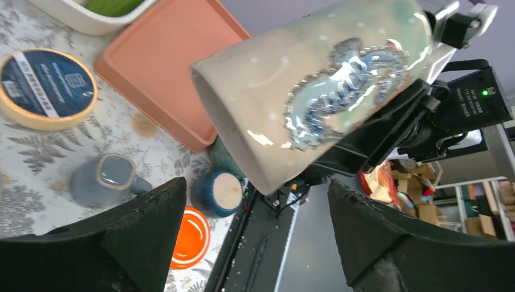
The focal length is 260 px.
Suppose the picture is rotated 180 degrees. Which side of the gripper would the blue mug at 217,191 then be on, right or left?

right

If the gripper moved right, as seen from its wrist camera, would that carry it toward the blue mug at 217,191?

no

Would a gripper nudging the grey mug at 106,179 straight to the image's vertical midline push it right or left?

right

In which direction, left or right, would the grey mug at 106,179 travel across the frame if it were taken away from the middle?

left

